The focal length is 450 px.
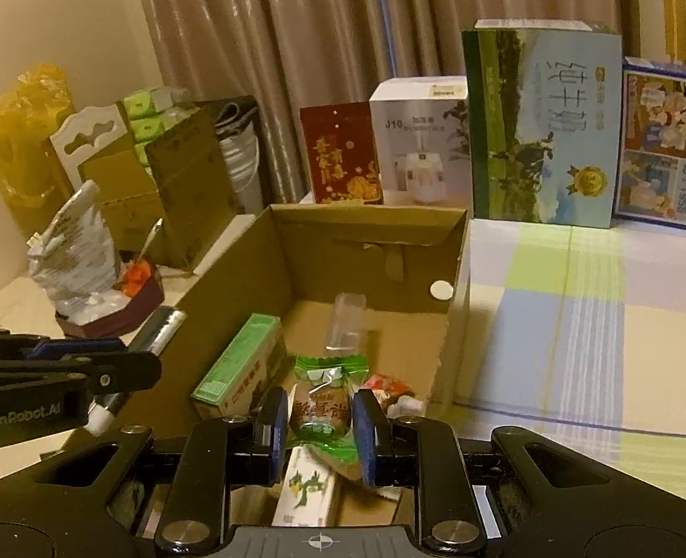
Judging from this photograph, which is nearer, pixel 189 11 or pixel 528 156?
pixel 528 156

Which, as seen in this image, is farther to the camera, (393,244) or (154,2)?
(154,2)

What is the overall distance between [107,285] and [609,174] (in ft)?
3.748

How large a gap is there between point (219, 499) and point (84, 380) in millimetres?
116

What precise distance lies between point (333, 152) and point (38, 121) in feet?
3.736

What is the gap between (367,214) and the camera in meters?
0.451

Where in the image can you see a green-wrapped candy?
(317, 407)

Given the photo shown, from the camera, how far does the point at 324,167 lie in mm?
686

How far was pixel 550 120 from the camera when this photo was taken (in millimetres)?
519

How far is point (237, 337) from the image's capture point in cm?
42.5

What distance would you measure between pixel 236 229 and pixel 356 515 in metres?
1.279

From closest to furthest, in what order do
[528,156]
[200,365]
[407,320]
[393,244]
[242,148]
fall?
1. [200,365]
2. [393,244]
3. [407,320]
4. [528,156]
5. [242,148]

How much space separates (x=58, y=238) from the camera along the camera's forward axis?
1.007m

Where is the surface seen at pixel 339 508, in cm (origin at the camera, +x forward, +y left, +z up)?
(32.1, 0.1, -17.5)

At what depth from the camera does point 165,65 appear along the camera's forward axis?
1.738 m

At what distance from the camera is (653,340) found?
1.325ft

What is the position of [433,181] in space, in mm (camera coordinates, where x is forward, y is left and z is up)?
(635, -129, 138)

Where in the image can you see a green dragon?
(307, 487)

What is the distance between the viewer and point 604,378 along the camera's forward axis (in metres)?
0.384
